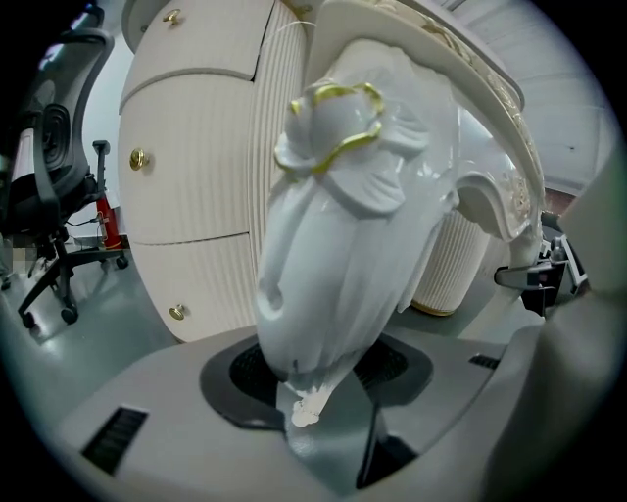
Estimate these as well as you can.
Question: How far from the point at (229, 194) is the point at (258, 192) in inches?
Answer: I'd say 1.7 inches.

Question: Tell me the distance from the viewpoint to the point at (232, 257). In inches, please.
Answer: Depth: 8.8 inches.

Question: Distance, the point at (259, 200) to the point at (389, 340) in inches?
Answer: About 9.1 inches, straight-line.

